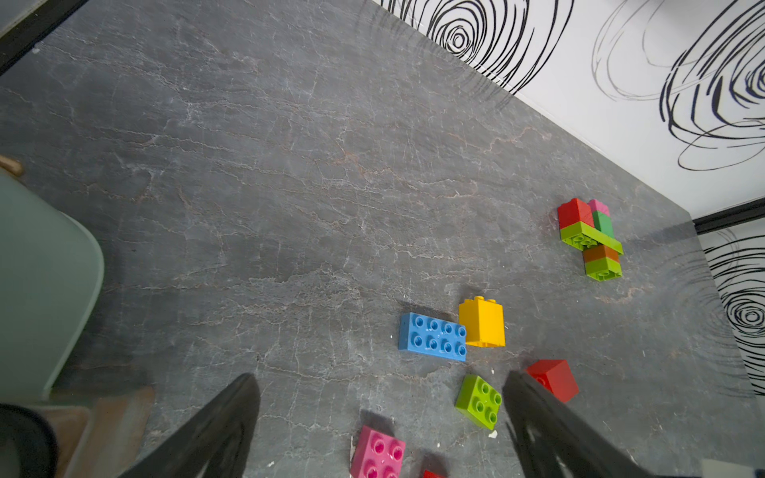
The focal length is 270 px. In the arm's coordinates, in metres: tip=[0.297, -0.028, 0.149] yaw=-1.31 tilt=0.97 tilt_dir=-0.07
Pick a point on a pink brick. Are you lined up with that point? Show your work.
Pink brick: at (378, 455)
Spot straight below the gripper: (304, 380)
Offset right in the image ≈ 0.057 m
Offset up in the image ≈ -0.047 m
Image right, in the arm's axes = (cos(yaw), sin(yaw)) = (cos(-1.31), sin(-1.31)) = (0.258, -0.966)
Image up, in the arm's axes = (-sin(yaw), cos(yaw)) = (0.966, 0.258)
Move = offset right · image right + offset up · image up = 0.057 · (0.258, -0.966) + (-0.047) · (0.966, 0.258) = (-0.031, -0.067) m
Target = tip + move = (0.297, -0.028) + (-0.031, -0.067) = (0.266, -0.095) m
Length of the move = √((-0.031)² + (-0.067)²) = 0.074 m
Lined up (within 0.02 m)? 0.074 ≥ 0.02, so no
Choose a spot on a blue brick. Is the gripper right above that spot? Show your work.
Blue brick: at (428, 335)
Spot straight below the gripper: (304, 380)
Offset right in the image ≈ 0.108 m
Offset up in the image ≈ 0.034 m
Image right, in the arm's axes = (cos(yaw), sin(yaw)) = (cos(-1.31), sin(-1.31)) = (0.258, -0.966)
Image up, in the arm's axes = (-sin(yaw), cos(yaw)) = (0.966, 0.258)
Move = offset right · image right + offset up · image up = 0.108 · (0.258, -0.966) + 0.034 · (0.966, 0.258) = (0.061, -0.096) m
Target = tip + move = (0.297, -0.028) + (0.061, -0.096) = (0.358, -0.124) m
Length of the move = √(0.061² + (-0.096)²) = 0.114 m
Lined up (within 0.02 m)? 0.114 ≥ 0.02, so no
